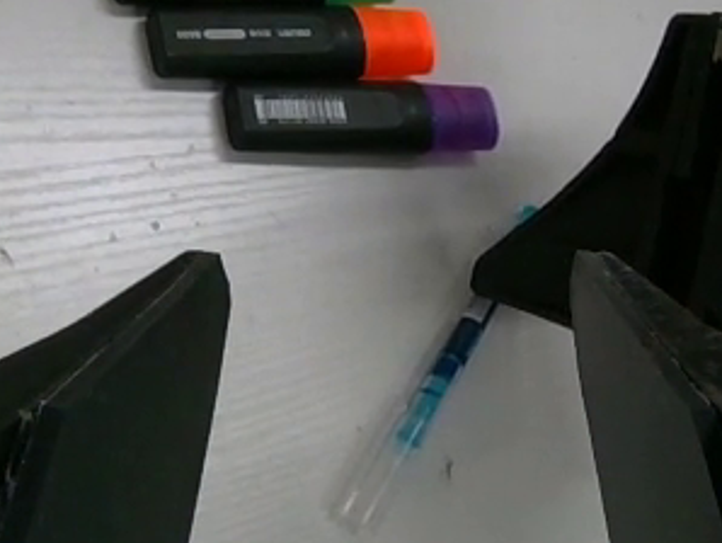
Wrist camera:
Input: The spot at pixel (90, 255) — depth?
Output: 277 mm
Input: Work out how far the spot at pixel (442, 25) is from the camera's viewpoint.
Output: 372 mm
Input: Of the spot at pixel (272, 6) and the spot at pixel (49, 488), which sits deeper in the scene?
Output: the spot at pixel (272, 6)
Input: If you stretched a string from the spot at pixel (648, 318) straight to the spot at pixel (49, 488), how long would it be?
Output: 65 mm
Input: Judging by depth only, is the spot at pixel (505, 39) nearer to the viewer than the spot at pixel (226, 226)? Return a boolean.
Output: false
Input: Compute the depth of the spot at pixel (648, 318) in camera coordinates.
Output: 109 mm
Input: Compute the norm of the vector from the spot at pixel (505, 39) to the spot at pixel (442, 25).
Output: 33 mm
